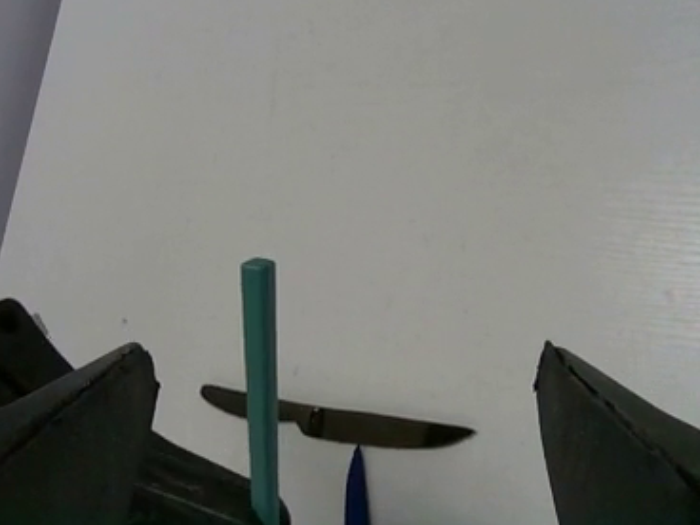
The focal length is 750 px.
[INFO] camera depth of the chopstick seen at (265, 480): 7.8 inches
[INFO] Distance (the dark knife seen at (341, 423), the point at (465, 78)): 8.4 inches
[INFO] spatial distance the chopstick seen at (265, 480) to the point at (638, 362): 8.2 inches
